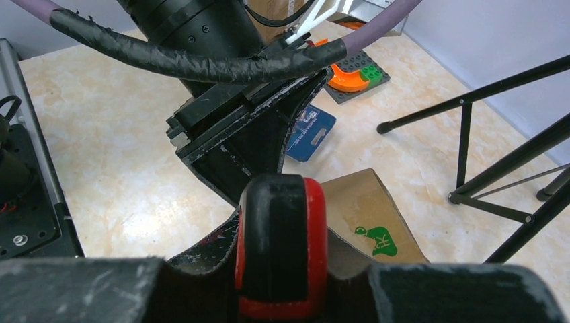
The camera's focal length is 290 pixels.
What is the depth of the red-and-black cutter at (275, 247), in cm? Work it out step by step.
Actual size ≈ 2.4 cm
Opposite edges: (237, 247), (327, 247)
Size in the image = 327 - 237 = 90 px
Depth = focal length * actual size / size in the image = 290 * 2.4 / 90 = 7.7 cm
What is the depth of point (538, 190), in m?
0.47
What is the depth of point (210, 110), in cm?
15.3
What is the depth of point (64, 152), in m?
0.42
